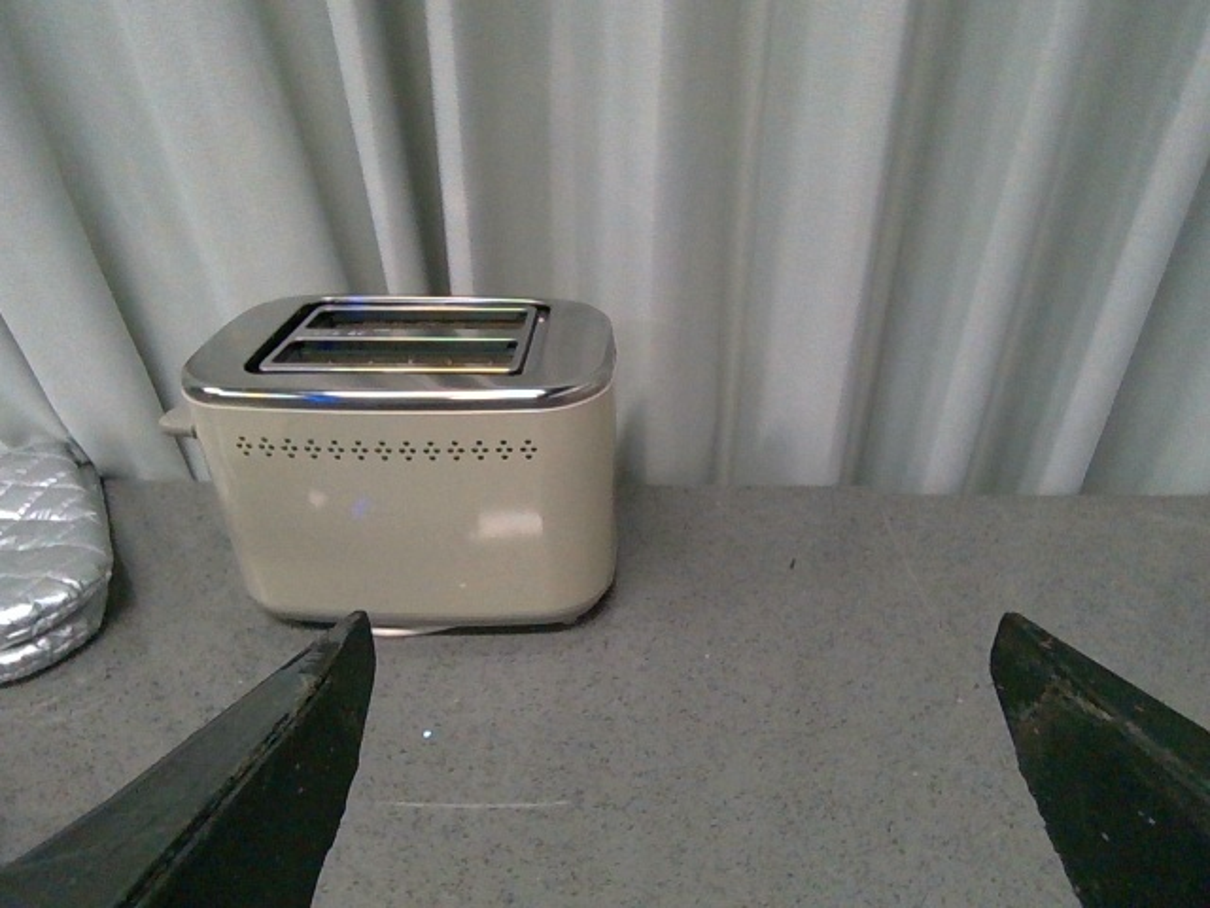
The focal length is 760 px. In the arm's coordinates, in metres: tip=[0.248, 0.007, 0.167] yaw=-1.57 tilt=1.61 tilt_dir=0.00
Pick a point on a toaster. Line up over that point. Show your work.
Toaster: pixel (424, 481)
Spot straight below the gripper: below the picture
Error right in the picture ≈ -0.116 m
Error up in the picture ≈ 0.297 m
Picture right, in the arm's axes = (cos(yaw), sin(yaw)) = (cos(-1.57), sin(-1.57)) = (0.001, -1.000)
Picture up, in the arm's axes = (-sin(yaw), cos(yaw)) = (1.000, 0.001)
Move = error right × picture right + error up × picture up = -0.116 × (0.001, -1.000) + 0.297 × (1.000, 0.001) = (0.297, 0.116) m
New position = tip + move = (0.248, 0.007) + (0.297, 0.116) = (0.545, 0.123) m
Distance to move = √(0.297² + 0.116²) = 0.319 m
Already lined up (within 0.02 m)? 0.319 ≥ 0.02, so no
